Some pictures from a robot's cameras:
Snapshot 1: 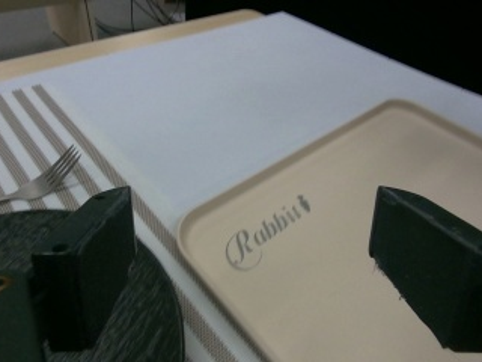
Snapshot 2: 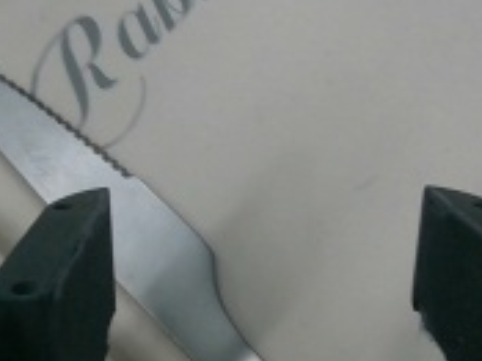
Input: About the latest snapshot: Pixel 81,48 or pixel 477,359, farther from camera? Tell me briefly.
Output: Comparing pixel 477,359 and pixel 81,48, the more distant object is pixel 81,48.
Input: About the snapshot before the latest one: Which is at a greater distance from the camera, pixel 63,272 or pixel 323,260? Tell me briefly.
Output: Given pixel 63,272 and pixel 323,260, the farther one from the lens is pixel 323,260.
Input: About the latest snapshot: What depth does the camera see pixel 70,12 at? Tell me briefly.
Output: Pixel 70,12 is at a depth of 15.7 centimetres.
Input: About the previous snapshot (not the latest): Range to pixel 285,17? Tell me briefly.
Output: Pixel 285,17 appears at a camera distance of 68.2 centimetres.
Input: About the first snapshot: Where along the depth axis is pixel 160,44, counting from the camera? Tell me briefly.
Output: Pixel 160,44 sits 51.9 centimetres from the camera.
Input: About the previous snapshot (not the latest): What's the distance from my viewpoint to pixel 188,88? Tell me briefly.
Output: From where the picture was taken, pixel 188,88 is about 43.7 centimetres away.
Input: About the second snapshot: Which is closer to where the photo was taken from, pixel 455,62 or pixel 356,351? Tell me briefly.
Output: Comparing pixel 455,62 and pixel 356,351, the smaller distance from the camera belongs to pixel 356,351.
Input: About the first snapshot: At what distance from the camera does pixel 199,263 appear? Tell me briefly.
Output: Seen from the camera, pixel 199,263 lies at a depth of 24.9 centimetres.
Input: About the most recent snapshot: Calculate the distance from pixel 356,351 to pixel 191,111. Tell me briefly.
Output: A straight line from pixel 356,351 to pixel 191,111 would be 7.1 centimetres long.
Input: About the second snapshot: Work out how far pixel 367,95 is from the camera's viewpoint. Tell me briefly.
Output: Along the camera's viewing axis, pixel 367,95 is 15.8 centimetres out.
